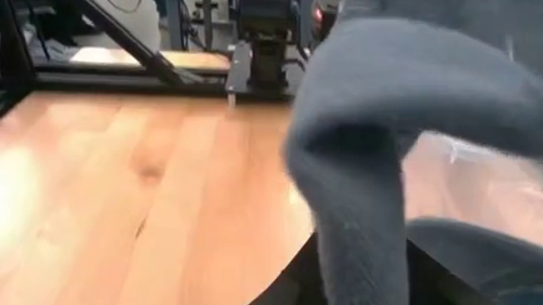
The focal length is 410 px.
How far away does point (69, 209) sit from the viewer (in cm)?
43.0

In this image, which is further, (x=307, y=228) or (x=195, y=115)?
(x=195, y=115)

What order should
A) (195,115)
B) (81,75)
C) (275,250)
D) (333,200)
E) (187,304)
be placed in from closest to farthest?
(333,200) < (187,304) < (275,250) < (195,115) < (81,75)

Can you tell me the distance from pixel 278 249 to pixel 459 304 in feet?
1.084

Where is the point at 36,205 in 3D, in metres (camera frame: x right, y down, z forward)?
(-0.234, 0.055, 0.434)

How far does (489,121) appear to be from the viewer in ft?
0.221

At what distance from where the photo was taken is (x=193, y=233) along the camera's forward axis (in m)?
0.400

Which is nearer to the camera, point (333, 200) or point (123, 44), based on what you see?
point (333, 200)

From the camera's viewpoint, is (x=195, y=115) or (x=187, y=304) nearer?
(x=187, y=304)

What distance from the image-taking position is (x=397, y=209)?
0.213ft

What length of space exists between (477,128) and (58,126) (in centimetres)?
59.4

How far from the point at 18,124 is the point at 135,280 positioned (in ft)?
1.126

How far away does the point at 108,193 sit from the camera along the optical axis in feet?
1.484

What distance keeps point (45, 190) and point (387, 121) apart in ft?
1.539

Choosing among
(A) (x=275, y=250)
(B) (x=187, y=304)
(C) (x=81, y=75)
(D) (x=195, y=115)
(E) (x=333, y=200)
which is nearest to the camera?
(E) (x=333, y=200)

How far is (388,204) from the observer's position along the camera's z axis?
64 mm

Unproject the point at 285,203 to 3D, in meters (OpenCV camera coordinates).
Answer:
(0.017, 0.055, 0.440)

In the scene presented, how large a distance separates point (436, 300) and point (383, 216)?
16 millimetres

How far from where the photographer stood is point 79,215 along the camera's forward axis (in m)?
0.421

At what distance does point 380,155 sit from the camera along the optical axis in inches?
2.61

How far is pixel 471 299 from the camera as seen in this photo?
0.201 feet

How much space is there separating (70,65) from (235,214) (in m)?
0.451

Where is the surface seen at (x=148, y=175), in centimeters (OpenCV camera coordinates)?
(-13.8, 2.7, 47.9)
